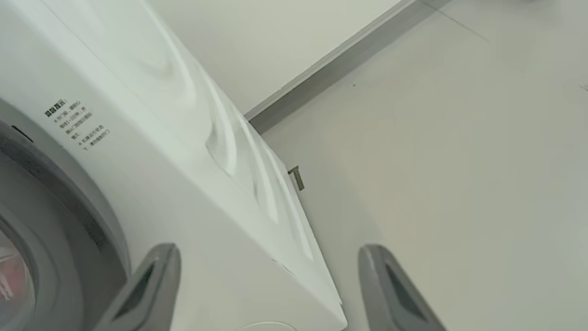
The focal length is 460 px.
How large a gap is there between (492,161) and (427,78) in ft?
0.933

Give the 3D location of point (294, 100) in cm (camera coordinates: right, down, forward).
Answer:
(-0.3, -15.7, 118.3)

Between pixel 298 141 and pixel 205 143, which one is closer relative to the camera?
pixel 205 143

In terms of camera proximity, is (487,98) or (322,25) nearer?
(487,98)

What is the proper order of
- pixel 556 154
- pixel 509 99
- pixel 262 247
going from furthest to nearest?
pixel 509 99 → pixel 556 154 → pixel 262 247

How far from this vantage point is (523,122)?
0.736 meters

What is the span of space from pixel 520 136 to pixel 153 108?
54.3 cm

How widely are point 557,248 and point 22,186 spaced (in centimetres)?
57.2

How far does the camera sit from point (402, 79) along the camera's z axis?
3.239 ft

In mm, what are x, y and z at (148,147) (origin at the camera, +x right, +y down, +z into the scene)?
(-126, -16, 394)

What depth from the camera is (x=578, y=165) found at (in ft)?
2.072

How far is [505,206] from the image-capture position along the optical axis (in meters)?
0.641

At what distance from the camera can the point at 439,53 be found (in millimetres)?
984

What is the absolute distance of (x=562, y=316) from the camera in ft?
1.626

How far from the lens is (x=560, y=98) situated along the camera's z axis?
2.403 ft

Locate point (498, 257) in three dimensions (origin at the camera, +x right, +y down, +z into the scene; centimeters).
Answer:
(25.6, 11.7, 59.0)

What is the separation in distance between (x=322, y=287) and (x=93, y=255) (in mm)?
303

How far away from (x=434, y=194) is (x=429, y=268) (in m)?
0.140

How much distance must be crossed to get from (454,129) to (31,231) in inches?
26.03

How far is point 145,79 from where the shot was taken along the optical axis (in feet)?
1.496

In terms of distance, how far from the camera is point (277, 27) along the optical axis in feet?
3.268

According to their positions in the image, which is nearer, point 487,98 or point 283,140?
point 487,98

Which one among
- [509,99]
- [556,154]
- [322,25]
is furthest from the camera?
[322,25]
